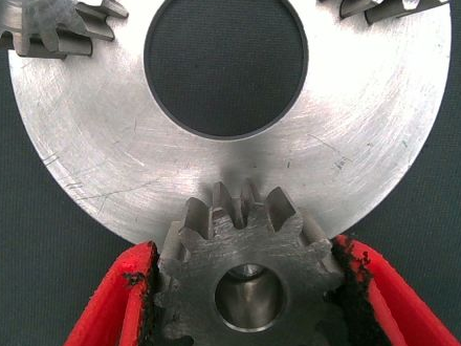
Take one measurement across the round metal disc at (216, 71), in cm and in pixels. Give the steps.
True size ≈ 13.6 cm
Edge pixels: (12, 71), (446, 71)
Size in pixels = 446 - 12 = 434 px
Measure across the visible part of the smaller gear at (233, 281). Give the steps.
True size ≈ 3.7 cm
Edge pixels: (161, 275), (333, 290)
Size in pixels = sqrt((333 - 161)^2 + (290 - 275)^2) = 173 px
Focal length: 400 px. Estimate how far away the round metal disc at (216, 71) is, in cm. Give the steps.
Depth = focal length * true size / size in pixels = 400 * 13.6 / 434 = 12.5 cm
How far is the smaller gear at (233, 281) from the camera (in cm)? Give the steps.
Depth = focal length * true size / size in pixels = 400 * 3.7 / 173 = 8.6 cm
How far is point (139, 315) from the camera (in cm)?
7.3
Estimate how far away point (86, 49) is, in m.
0.119
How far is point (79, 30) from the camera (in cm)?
9.9
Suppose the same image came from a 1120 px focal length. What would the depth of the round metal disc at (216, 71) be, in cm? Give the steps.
Depth = focal length * true size / size in pixels = 1120 * 13.6 / 434 = 35.1 cm
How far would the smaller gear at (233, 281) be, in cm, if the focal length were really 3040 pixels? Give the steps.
Depth = focal length * true size / size in pixels = 3040 * 3.7 / 173 = 65.0 cm
